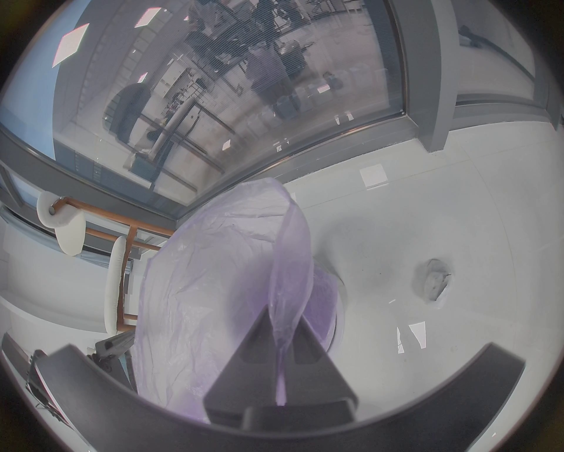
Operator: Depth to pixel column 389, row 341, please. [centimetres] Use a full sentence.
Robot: Pixel column 389, row 341 is at a depth of 27.4 cm.
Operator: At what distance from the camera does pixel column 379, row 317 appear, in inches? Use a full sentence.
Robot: Looking through the camera, pixel column 379, row 317 is about 12.2 in away.
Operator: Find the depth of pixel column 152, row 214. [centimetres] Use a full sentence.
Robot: Pixel column 152, row 214 sits 81.4 cm from the camera.
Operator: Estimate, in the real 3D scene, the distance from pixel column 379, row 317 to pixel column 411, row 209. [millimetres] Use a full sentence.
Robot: The distance of pixel column 379, row 317 from pixel column 411, row 209 is about 304 mm.
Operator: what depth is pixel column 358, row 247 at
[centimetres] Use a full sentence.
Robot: In this image, the depth of pixel column 358, row 247 is roughly 39.8 cm.
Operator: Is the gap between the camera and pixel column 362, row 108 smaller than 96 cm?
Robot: yes
